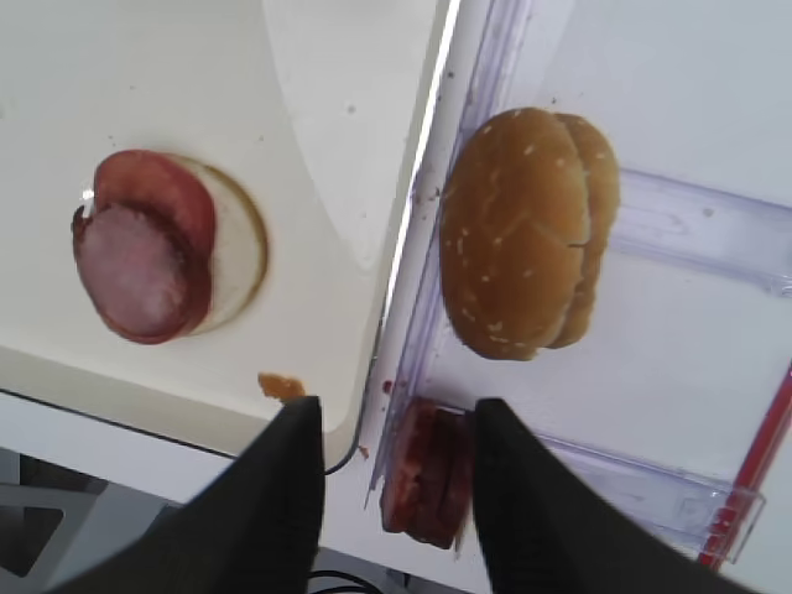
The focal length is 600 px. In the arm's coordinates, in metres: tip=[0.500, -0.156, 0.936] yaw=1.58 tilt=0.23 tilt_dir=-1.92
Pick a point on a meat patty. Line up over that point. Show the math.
Meat patty: at (146, 281)
Going straight down, the gripper lands at: (453, 301)
Offset right in the picture ≈ -0.141 m
Offset up in the picture ≈ -0.015 m (measured in the arm's xy plane; from this camera angle, the point appears above the landing spot)
Picture right, in the arm's axes = (cos(yaw), sin(yaw)) = (cos(1.58), sin(1.58)) = (-0.009, 1.000)
Picture up, in the arm's axes = (-sin(yaw), cos(yaw)) = (-1.000, -0.009)
Move = offset right · picture right + offset up · picture up = -0.141 · (-0.009, 1.000) + (-0.015) · (-1.000, -0.009) = (0.016, -0.141) m
New position = tip + move = (0.500, -0.156) + (0.016, -0.141) = (0.516, -0.297) m
Length of the move = √(0.016² + (-0.141)²) = 0.142 m
Lined up before the move (within 0.02 m)? 0.142 ≥ 0.02, so no
